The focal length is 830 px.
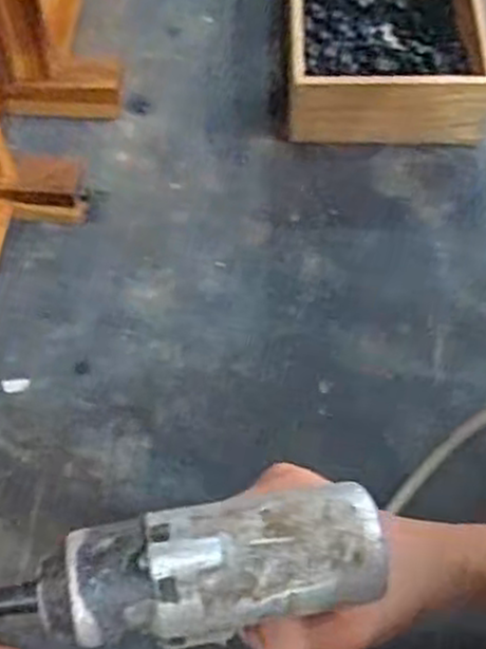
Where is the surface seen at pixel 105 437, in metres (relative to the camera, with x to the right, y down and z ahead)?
(-0.119, 0.097, 0.705)

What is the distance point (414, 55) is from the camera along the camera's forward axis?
3.036ft

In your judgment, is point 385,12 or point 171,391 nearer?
point 171,391

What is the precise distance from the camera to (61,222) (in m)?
0.814

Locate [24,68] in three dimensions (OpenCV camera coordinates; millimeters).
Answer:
(-228, -266, 859)

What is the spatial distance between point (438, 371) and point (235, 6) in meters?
0.520

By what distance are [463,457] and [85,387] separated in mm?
329

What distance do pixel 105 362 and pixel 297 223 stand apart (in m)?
0.243

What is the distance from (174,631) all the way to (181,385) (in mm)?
436

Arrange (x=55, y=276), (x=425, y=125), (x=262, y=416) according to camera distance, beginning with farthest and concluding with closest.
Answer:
1. (x=425, y=125)
2. (x=55, y=276)
3. (x=262, y=416)

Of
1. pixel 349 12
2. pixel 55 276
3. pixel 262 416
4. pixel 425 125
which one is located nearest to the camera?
pixel 262 416

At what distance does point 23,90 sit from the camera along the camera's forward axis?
2.850ft

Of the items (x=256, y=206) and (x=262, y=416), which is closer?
(x=262, y=416)

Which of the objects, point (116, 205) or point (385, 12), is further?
point (385, 12)

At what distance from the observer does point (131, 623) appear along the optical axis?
295 mm

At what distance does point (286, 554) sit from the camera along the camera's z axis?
0.300 meters

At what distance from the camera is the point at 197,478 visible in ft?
2.263

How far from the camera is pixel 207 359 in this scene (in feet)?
2.451

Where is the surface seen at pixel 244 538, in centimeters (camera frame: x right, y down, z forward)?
(0.0, 7.8, 30.2)

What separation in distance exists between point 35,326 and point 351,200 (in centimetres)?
34.0

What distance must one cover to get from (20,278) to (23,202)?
0.246 feet

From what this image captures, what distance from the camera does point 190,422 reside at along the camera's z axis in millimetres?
714

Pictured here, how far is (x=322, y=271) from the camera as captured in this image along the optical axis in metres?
0.808
